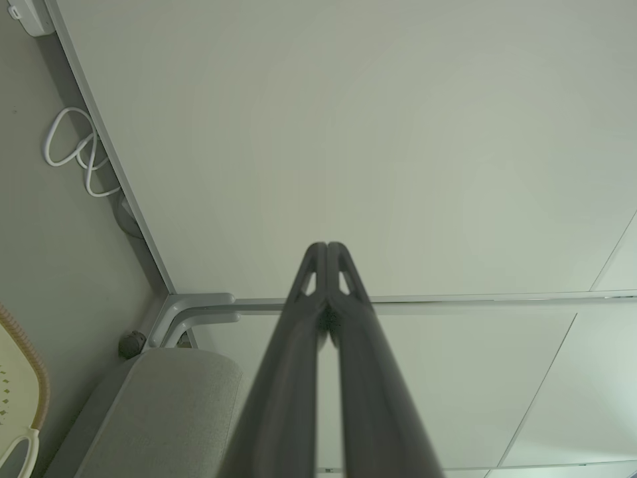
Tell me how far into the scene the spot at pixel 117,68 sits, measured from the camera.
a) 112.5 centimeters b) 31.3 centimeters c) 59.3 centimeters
c
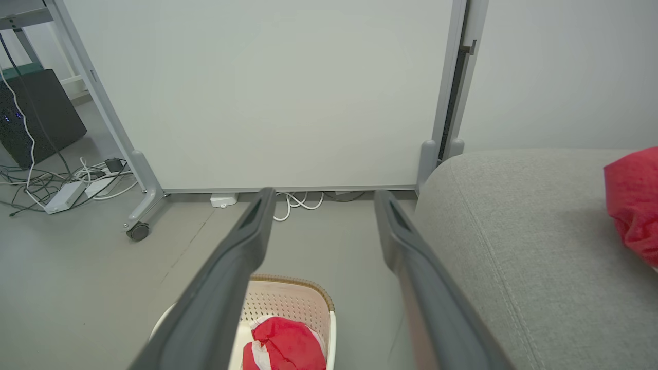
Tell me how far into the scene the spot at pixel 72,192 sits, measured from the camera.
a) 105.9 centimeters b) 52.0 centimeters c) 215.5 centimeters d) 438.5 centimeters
a
